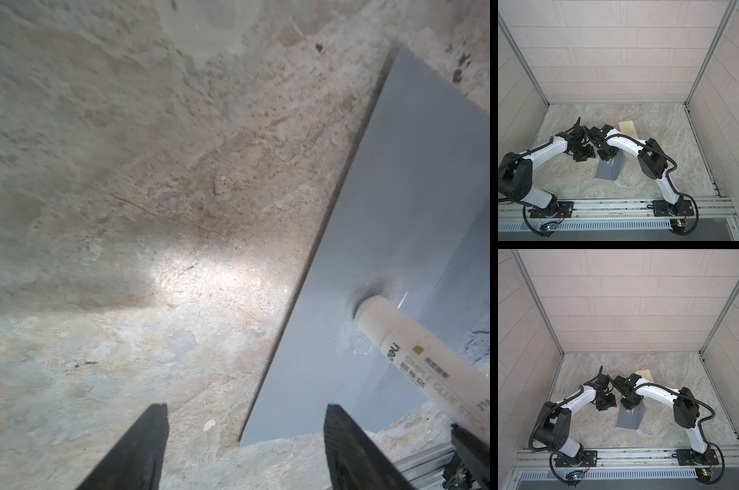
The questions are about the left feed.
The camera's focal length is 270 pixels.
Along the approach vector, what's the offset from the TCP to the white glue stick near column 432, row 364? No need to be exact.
3 centimetres
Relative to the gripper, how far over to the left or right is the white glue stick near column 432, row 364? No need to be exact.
right 9 centimetres
